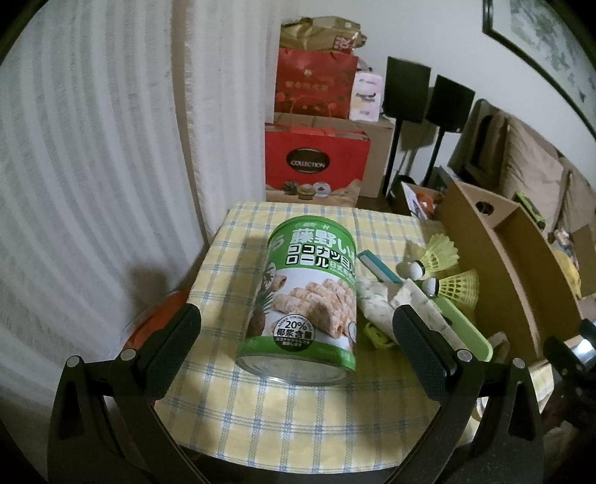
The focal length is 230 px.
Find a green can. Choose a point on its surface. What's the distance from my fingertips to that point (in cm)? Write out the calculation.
Where the fingertips would meet: pixel (298, 301), depth ~ 13.1 cm
Green can: pixel (301, 331), depth ~ 13.9 cm
Ahead = object depth - fingertip depth = 13.9 - 13.1 = 0.8 cm
Right of the fingertips ~ 0.2 cm
Down from the fingertips ~ 2.3 cm
Straight-line distance = sqrt(ahead**2 + right**2 + down**2) = sqrt(0.8**2 + 0.2**2 + 2.3**2) = 2.4 cm
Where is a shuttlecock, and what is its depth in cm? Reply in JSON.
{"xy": [441, 256], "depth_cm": 27.3}
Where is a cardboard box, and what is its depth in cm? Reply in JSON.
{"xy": [379, 131], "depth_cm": 56.4}
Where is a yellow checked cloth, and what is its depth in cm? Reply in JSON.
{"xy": [218, 410], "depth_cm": 16.0}
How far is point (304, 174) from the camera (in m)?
0.582
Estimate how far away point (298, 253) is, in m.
0.185
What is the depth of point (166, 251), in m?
0.338
